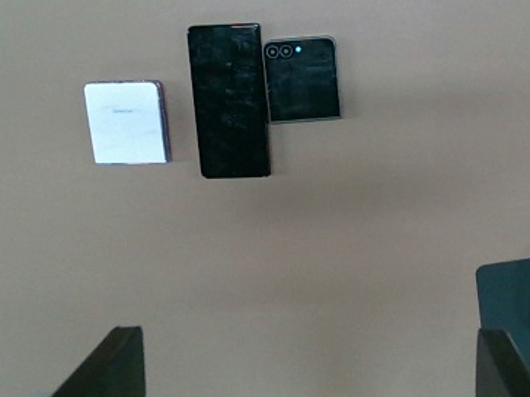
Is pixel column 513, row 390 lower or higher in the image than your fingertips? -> lower
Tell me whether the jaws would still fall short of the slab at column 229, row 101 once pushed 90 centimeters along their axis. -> no
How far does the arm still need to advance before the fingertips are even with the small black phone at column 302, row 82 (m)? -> 0.410 meters
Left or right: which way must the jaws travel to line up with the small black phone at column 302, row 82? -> left
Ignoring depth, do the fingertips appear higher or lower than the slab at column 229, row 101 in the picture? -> lower
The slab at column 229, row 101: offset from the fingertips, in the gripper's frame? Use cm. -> left: 10.8 centimeters, up: 5.4 centimeters and forward: 40.9 centimeters
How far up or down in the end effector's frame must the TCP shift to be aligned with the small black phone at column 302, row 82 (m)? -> up: 0.073 meters
